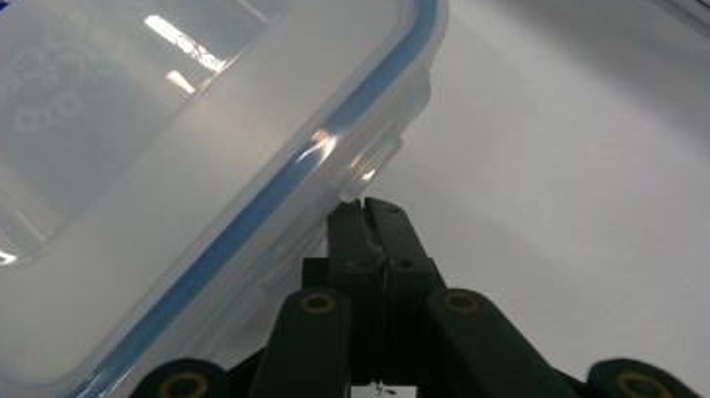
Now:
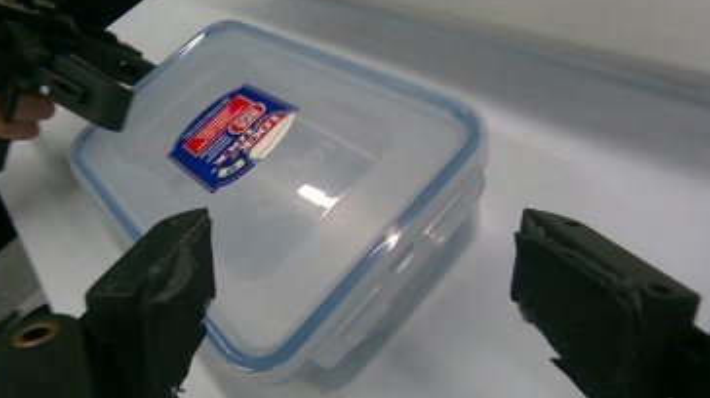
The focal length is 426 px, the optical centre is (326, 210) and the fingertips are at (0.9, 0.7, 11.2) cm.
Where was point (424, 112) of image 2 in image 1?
out of view
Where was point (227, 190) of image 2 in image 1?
out of view
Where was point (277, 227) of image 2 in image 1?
[67, 145]
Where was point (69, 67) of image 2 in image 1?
out of view
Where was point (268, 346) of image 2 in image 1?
[53, 381]
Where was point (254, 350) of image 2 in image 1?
[25, 391]
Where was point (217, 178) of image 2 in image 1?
out of view
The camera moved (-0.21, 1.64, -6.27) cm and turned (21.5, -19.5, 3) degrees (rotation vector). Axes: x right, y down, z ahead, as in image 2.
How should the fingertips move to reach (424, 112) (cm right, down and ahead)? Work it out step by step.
In image 1: out of view, so can't triangulate
Depth ~ 15.7 cm
Right of the camera = (x - centre x) * depth / focal length = (424 - 326) * 15.7 / 426 = 3.6 cm
Down from the camera = (y - centre y) * depth / focal length = (112 - 210) * 15.7 / 426 = -3.6 cm
From the fingertips = (right, down, depth) - fingertips = (3.6, -3.6, 15.7) - (0.9, 0.7, 11.2) = (2.7, -4.3, 4.5) cm
Between the fingers? no
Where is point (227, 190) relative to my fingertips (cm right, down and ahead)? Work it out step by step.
In image 1: out of view, so can't triangulate
Depth ~ 16.7 cm
Right of the camera = (x - centre x) * depth / focal length = (227 - 326) * 16.7 / 426 = -3.9 cm
Down from the camera = (y - centre y) * depth / focal length = (190 - 210) * 16.7 / 426 = -0.8 cm
From the fingertips = (right, down, depth) - fingertips = (-3.9, -0.8, 16.7) - (0.9, 0.7, 11.2) = (-4.8, -1.5, 5.5) cm
Between the fingers? no
